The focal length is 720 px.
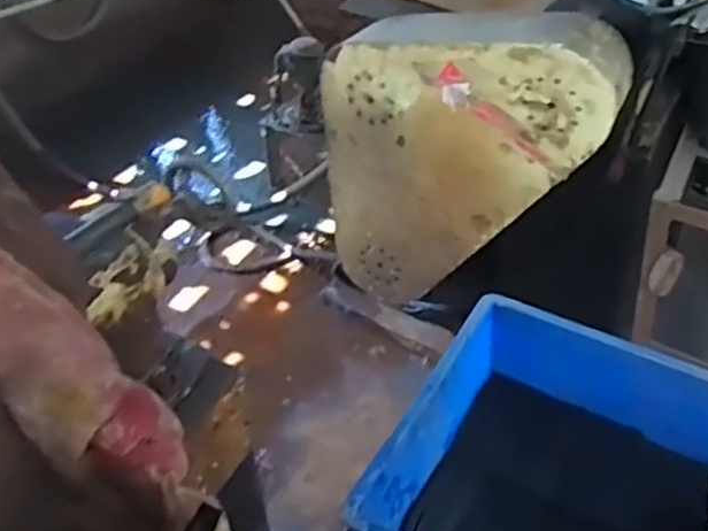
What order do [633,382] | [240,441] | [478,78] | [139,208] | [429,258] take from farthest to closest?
[429,258] > [478,78] > [240,441] > [633,382] > [139,208]

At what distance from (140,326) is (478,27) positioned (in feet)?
2.625

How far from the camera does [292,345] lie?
194.5 cm

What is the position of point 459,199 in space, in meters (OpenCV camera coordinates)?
(0.228, -0.145, 1.500)

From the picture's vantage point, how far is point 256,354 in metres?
1.941

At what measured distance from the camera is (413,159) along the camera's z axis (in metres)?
1.481

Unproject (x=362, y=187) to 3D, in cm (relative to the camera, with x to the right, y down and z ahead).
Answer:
(2.8, -18.1, 160.8)

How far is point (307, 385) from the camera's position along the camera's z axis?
1867mm

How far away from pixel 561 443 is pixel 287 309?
1165 mm

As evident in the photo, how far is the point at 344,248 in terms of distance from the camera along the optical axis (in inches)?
69.29

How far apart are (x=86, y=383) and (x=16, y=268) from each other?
4.50 inches

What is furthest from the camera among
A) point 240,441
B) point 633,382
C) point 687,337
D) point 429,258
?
point 687,337

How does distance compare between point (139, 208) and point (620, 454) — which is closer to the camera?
point (139, 208)

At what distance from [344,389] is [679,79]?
42.37 inches

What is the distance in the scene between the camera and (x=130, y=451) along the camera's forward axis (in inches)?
27.53

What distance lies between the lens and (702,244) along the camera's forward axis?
5.903 ft

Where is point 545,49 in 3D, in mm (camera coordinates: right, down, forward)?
(323, -362, 1134)

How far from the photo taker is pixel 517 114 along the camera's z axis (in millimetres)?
1236

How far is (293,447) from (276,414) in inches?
3.50

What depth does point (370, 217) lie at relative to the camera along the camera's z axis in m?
1.645

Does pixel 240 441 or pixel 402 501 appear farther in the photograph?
pixel 240 441

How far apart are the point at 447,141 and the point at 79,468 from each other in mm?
935

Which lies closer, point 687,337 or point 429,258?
point 429,258
